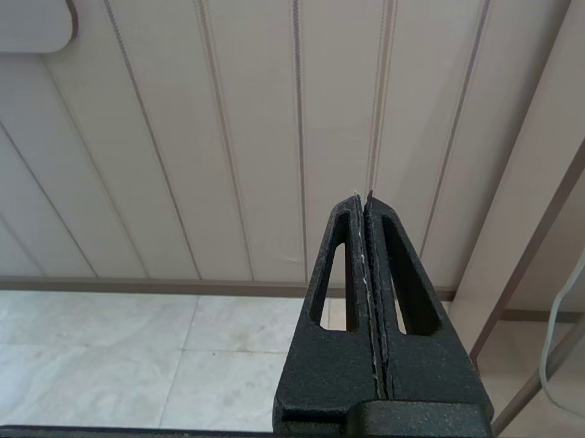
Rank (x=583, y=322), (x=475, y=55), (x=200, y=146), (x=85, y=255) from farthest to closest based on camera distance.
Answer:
(x=85, y=255) > (x=200, y=146) > (x=475, y=55) > (x=583, y=322)

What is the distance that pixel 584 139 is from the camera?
41.4 centimetres

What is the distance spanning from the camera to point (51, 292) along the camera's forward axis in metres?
1.03

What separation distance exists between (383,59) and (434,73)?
0.08 m

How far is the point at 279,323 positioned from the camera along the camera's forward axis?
3.000ft

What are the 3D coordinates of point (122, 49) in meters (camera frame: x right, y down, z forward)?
(-0.236, -0.238, 0.584)

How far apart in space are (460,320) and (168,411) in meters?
0.64

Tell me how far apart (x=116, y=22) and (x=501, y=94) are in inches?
21.54

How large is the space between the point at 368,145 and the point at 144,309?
65.5 cm

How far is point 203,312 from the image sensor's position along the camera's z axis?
3.095ft

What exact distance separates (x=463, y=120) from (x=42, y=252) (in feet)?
3.00

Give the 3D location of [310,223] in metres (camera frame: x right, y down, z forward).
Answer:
(0.039, 0.008, 0.803)

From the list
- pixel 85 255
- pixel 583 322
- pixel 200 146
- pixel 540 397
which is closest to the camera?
pixel 583 322

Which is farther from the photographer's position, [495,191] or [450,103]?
[495,191]

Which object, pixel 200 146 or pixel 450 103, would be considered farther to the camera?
pixel 200 146

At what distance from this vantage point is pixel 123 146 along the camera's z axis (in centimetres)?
70.5

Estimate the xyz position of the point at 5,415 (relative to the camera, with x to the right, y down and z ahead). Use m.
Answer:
(-0.567, 0.393, 0.844)

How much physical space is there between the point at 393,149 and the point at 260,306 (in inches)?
19.54

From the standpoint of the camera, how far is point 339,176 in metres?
0.71

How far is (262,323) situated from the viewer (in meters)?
0.91

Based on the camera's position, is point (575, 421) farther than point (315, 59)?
Yes

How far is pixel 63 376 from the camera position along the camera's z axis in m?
0.88

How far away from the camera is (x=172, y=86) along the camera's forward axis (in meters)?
0.62
